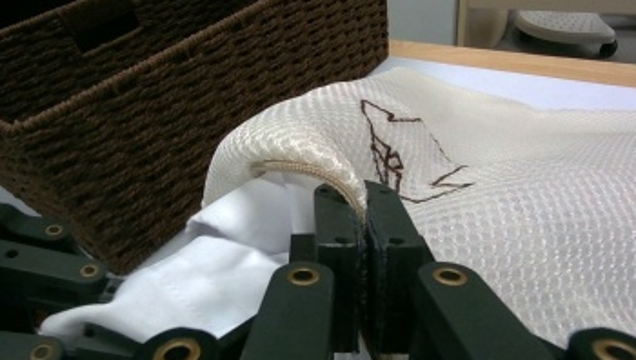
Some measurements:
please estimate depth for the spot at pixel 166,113 26.0 centimeters
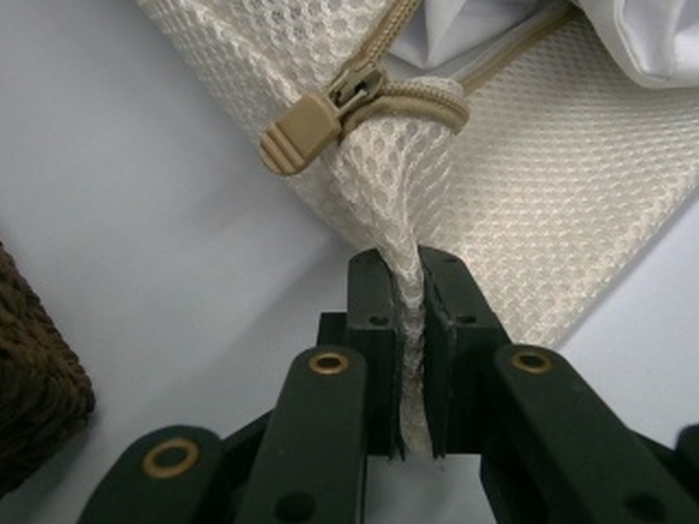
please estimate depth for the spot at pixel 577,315 10.3 centimeters
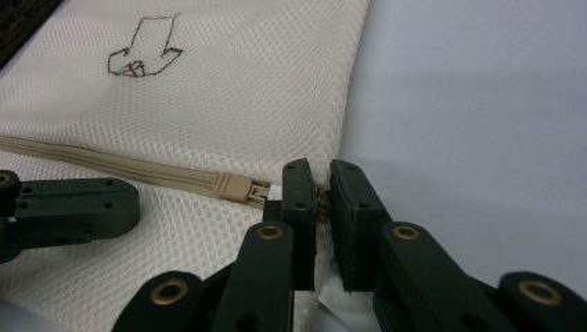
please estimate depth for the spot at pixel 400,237 6.6 centimeters
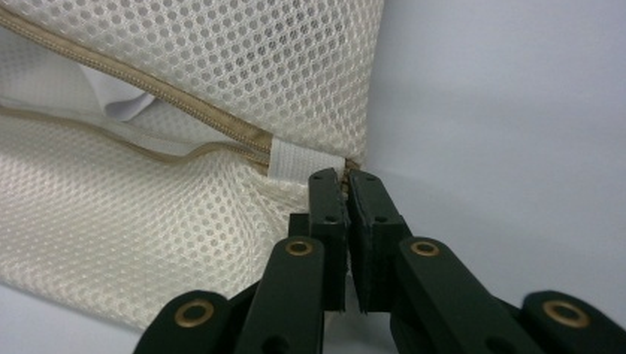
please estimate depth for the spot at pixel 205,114 11.7 centimeters
